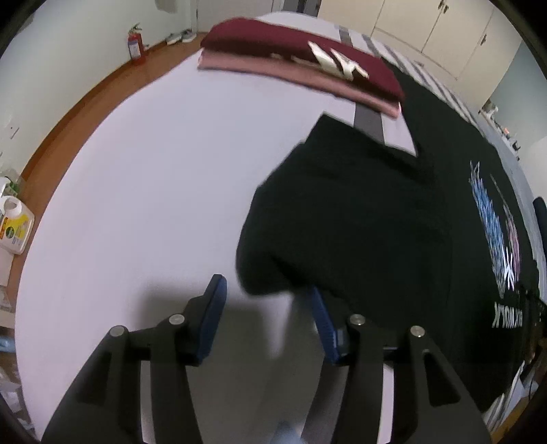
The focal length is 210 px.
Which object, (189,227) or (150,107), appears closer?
(189,227)

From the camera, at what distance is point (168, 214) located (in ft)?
0.542

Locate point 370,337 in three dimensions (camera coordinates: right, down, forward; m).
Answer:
(0.038, 0.043, 0.066)

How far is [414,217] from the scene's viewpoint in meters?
0.183

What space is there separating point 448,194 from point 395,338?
27.1cm

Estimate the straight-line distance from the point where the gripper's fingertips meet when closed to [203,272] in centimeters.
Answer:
5.4

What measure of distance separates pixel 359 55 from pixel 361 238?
34.9 centimetres

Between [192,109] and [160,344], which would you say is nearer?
[160,344]

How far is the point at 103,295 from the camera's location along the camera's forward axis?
128 millimetres

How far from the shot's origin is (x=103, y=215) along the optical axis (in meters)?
0.153

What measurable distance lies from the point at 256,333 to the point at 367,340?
94mm

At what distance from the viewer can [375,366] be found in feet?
0.170

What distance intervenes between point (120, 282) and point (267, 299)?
0.394ft

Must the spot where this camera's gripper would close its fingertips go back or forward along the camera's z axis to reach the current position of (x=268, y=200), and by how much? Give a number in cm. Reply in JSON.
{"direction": "forward", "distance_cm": 3.6}

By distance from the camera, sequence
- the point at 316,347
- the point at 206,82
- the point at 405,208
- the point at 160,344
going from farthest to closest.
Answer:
the point at 206,82, the point at 405,208, the point at 316,347, the point at 160,344

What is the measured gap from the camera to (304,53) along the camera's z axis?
0.230 m

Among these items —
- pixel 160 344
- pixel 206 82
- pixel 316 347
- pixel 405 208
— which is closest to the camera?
pixel 160 344

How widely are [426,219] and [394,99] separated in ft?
0.699

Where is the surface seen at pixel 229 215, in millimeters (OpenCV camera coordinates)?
(-34, -7, 173)

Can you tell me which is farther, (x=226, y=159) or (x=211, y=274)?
(x=226, y=159)

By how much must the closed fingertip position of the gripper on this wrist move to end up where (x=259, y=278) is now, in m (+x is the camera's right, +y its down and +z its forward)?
(-0.007, 0.003, 0.015)

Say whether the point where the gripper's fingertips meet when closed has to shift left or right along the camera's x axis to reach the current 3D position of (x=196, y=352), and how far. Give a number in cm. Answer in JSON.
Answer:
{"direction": "left", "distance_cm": 2.7}

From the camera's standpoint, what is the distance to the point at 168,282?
144 mm

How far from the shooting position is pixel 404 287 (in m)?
0.155

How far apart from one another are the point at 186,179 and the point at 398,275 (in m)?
0.209

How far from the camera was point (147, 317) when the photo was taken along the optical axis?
0.130 metres

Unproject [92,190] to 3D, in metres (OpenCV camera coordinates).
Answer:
(-0.184, -0.036, 0.160)
